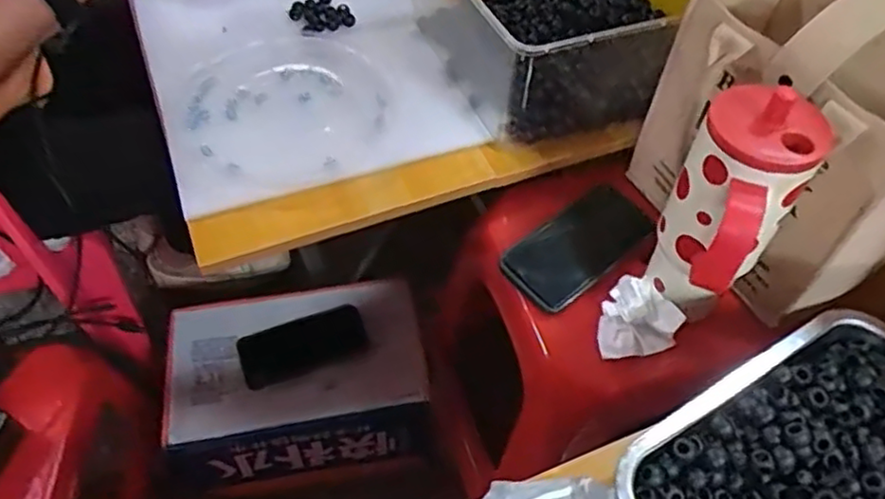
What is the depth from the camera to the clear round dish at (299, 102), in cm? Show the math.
Edge pixels: (185, 111), (387, 111)
Physical span parallel to the image plane: about 21.3 cm
Span in pixels = 387 - 185 = 202 px
Focal length: about 670 px
Distance from the camera = focal length * physical span / span in pixels = 670 * 21.3 / 202 = 70.6 cm
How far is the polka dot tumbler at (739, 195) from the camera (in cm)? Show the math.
Edge pixels: (796, 91), (660, 293)
Physical span parallel to the image plane: about 19.1 cm
Span in pixels = sqrt((796 - 660)^2 + (293 - 91)^2) = 244 px
Distance from the camera = focal length * physical span / span in pixels = 670 * 19.1 / 244 = 52.4 cm
